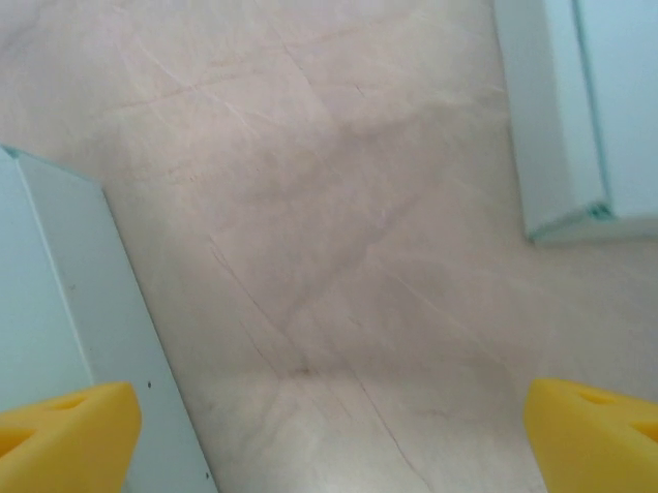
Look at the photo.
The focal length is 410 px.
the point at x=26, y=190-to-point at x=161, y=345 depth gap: 33 millimetres
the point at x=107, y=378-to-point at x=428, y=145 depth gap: 32 millimetres
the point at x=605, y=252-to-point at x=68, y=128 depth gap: 38 millimetres
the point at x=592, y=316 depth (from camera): 123 millimetres
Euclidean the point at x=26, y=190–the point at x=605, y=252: 171 millimetres
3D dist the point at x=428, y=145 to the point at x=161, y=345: 117 millimetres
